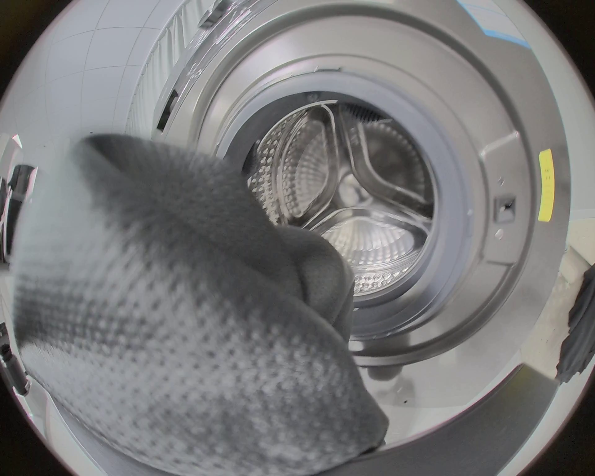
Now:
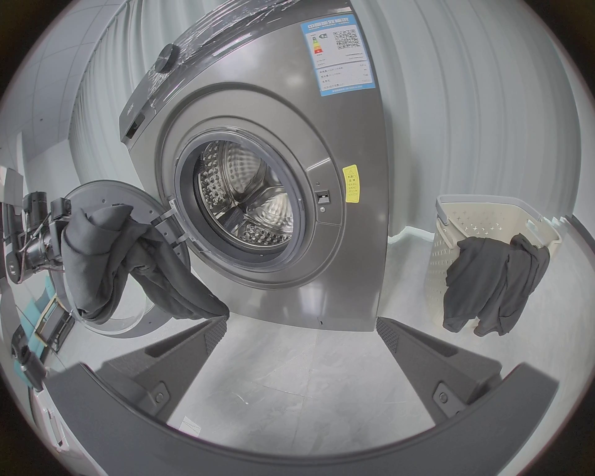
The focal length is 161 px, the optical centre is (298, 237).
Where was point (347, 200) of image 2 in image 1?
[539, 216]
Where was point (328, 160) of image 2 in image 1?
[516, 136]
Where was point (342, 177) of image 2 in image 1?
[537, 170]
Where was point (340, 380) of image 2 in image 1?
out of view
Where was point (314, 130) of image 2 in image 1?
[489, 82]
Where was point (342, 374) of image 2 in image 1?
out of view
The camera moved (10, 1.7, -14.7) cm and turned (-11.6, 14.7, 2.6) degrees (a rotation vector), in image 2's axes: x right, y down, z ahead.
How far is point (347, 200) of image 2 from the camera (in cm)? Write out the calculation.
Match in image 1: (539, 216)
Lens distortion: too large to triangulate
Depth ≈ 23.1 cm
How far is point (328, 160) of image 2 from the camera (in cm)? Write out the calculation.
Match in image 1: (516, 136)
Lens distortion: too large to triangulate
Depth ≈ 20.9 cm
